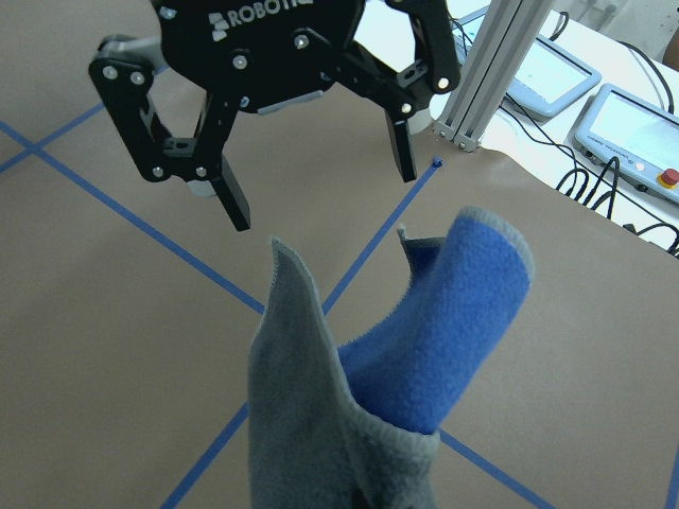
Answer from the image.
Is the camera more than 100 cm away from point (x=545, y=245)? nope
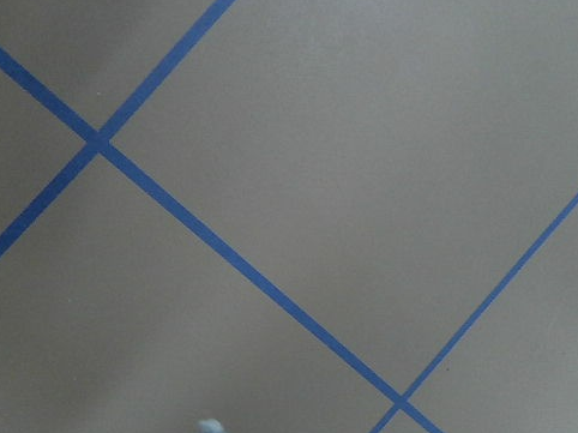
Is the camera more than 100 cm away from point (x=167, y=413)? nope
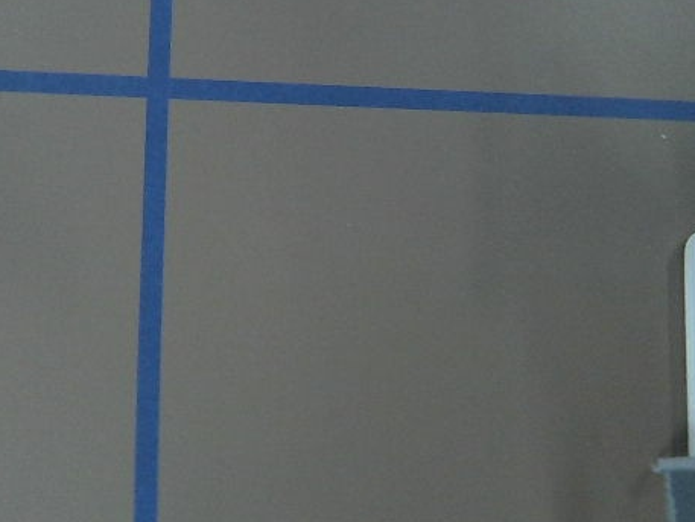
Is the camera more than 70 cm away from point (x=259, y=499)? nope
